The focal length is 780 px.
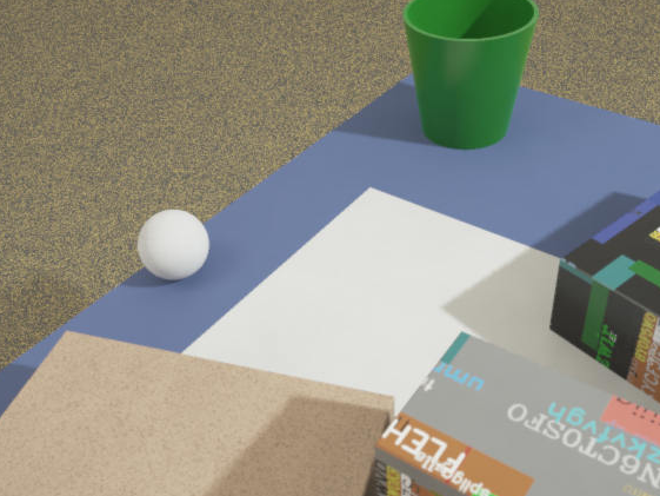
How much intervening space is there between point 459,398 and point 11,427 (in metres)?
0.21

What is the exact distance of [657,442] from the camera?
262mm

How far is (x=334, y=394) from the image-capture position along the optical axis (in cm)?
36.0

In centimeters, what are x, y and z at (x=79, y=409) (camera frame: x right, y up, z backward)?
(-11.7, -7.5, -36.3)

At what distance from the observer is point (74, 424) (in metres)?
0.36

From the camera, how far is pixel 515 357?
0.966ft

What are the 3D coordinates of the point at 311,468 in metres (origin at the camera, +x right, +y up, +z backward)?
(-0.008, -0.093, -0.331)

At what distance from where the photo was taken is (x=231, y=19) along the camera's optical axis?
2292 mm

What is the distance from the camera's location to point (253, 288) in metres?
0.47

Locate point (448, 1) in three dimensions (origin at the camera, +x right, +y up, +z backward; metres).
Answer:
(0.087, 0.181, -0.574)

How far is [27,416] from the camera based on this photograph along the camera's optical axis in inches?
14.26

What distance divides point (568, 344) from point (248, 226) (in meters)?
0.22

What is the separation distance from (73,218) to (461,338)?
4.634ft

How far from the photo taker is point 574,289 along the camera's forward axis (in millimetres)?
400

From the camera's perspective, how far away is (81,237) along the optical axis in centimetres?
154.0
